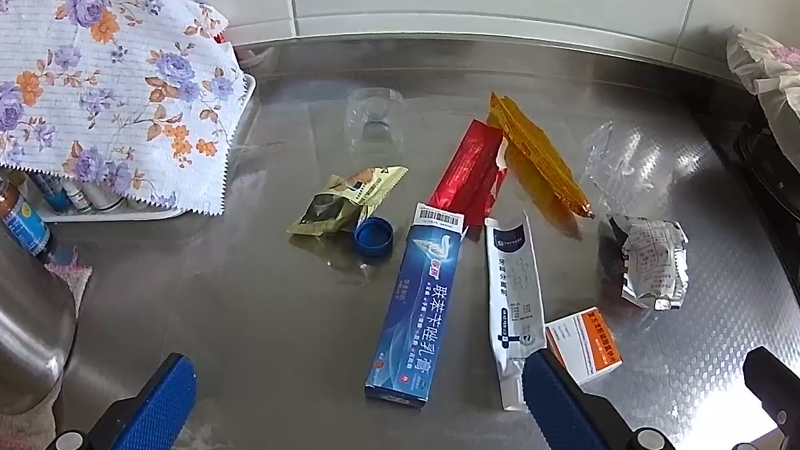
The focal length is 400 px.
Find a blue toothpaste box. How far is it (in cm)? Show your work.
Location: (415, 308)
Opposite edges: (390, 299), (447, 313)
Apparent size = √((447 − 390)² + (313 − 299)²) = 59 px
Real size ≈ 3.9 cm
Depth = focal length × real size ÷ apparent size = 400 × 3.9 ÷ 59 = 26.4 cm
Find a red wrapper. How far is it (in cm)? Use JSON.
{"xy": [471, 176], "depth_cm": 36.5}
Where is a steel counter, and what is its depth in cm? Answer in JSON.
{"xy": [264, 322], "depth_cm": 29.5}
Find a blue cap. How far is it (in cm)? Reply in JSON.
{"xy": [374, 236], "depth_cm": 33.1}
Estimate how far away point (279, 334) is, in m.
0.288
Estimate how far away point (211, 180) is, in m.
0.370
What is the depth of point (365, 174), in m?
0.312
